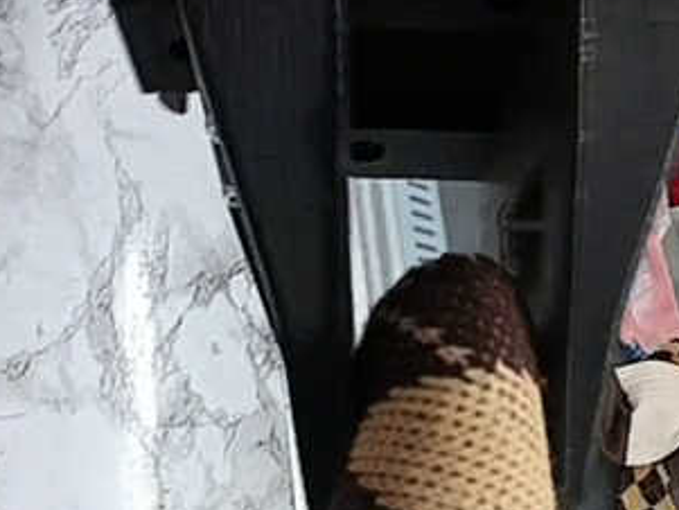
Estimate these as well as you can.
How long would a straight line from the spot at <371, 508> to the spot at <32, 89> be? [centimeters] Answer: Roughly 32.7 centimeters.
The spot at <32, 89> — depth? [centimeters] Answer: Roughly 34.3 centimeters.
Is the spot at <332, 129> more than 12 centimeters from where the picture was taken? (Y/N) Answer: N.
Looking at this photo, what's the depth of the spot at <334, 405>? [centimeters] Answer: Roughly 8.9 centimeters.
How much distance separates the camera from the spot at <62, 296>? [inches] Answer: Roughly 12.3 inches.
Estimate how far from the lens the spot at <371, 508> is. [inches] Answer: Roughly 2.8 inches.
